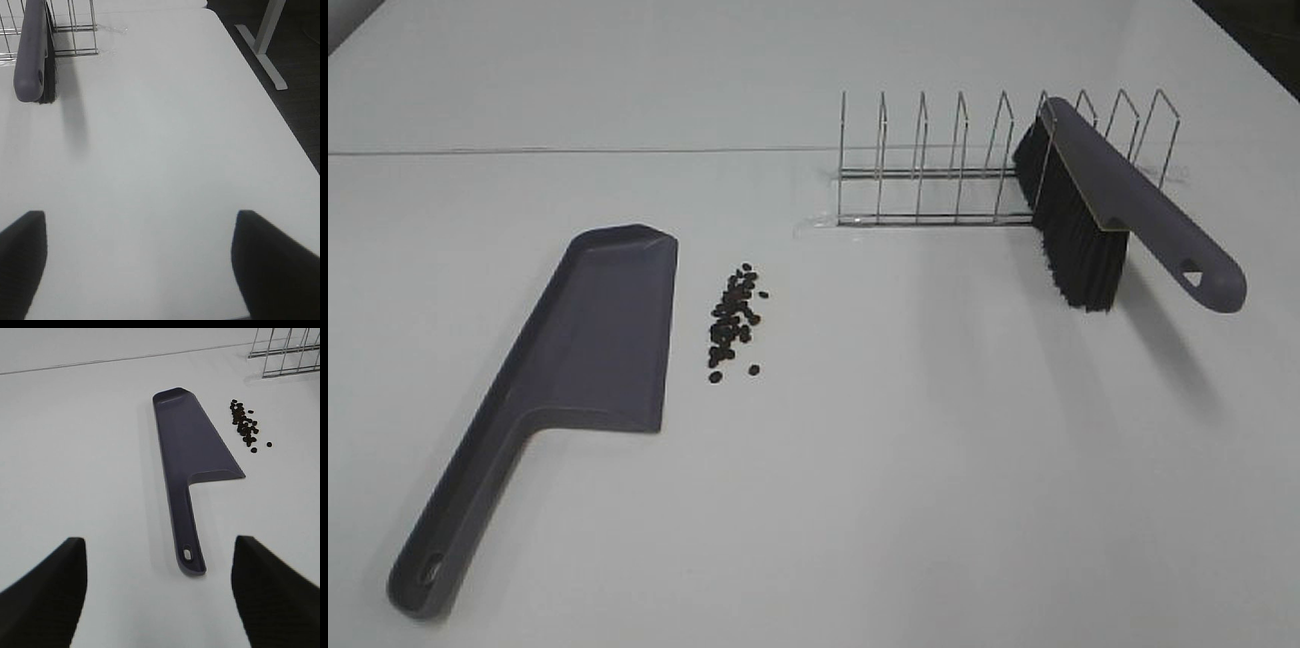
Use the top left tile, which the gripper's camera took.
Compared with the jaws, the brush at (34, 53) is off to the left.
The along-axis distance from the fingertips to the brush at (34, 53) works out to 27.9 centimeters.
